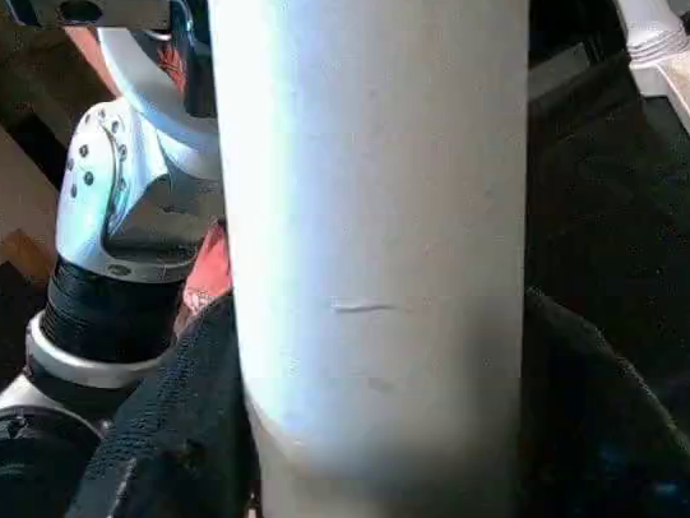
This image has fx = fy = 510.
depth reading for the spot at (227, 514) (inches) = 2.8
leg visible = yes
